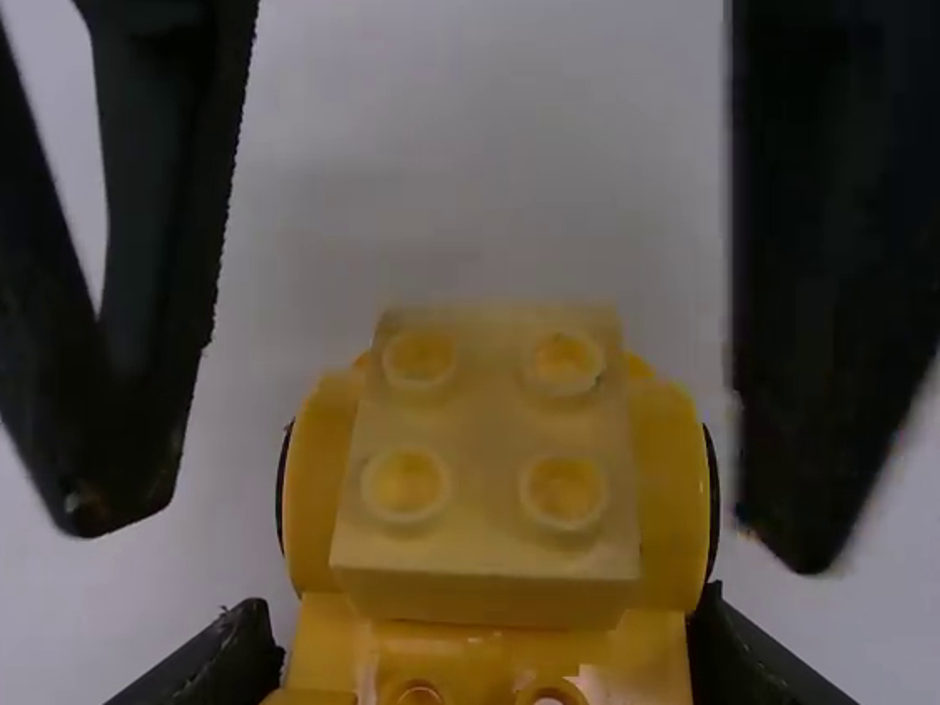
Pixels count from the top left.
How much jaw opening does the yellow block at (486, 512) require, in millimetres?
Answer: It measures about 35 millimetres.
